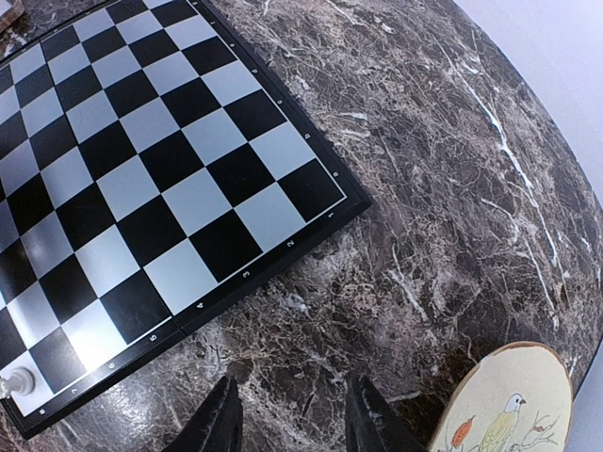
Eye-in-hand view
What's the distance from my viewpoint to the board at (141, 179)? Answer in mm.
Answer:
179 millimeters.
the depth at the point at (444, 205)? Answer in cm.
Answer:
24 centimeters.
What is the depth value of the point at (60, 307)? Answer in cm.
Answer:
15 centimeters.
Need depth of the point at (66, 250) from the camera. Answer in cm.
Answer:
16 centimeters.
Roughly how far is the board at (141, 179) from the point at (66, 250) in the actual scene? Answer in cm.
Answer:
6 centimeters.
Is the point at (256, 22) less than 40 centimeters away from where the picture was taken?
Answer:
Yes.
